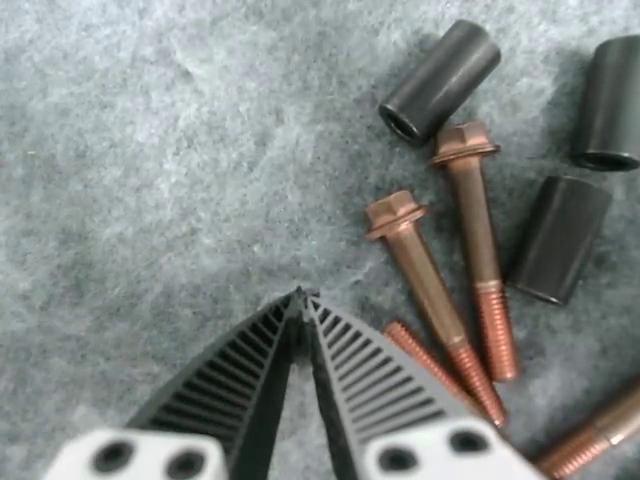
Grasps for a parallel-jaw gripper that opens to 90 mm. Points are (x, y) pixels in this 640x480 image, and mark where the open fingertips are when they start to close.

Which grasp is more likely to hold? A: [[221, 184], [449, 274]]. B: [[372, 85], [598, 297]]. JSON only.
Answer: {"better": "B", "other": "finger_hits_object"}

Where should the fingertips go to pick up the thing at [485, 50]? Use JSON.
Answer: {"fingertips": [[355, 182], [602, 270]]}

